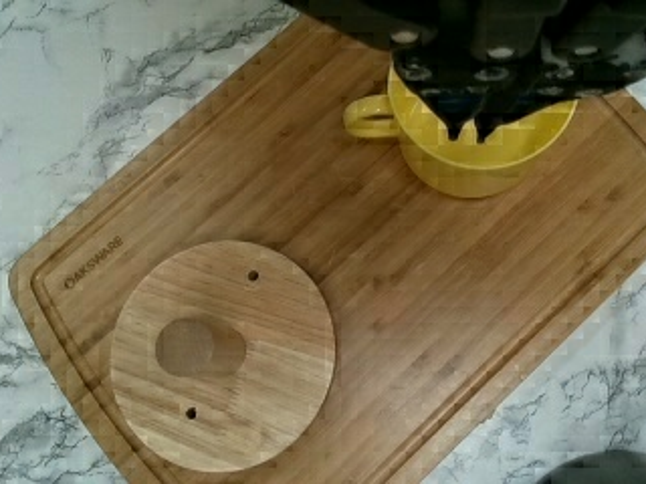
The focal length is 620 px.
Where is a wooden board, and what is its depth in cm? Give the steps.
Position in the image: (461, 281)
Edge pixels: (212, 94), (490, 413)
Apparent size = √((490 - 212)² + (413 - 94)²) = 423 px
Physical size ≈ 29.4 cm
Depth = focal length · physical size / apparent size = 620 · 29.4 / 423 = 43.1 cm
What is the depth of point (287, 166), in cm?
43.6
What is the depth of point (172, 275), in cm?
40.0
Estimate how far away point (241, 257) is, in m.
0.398
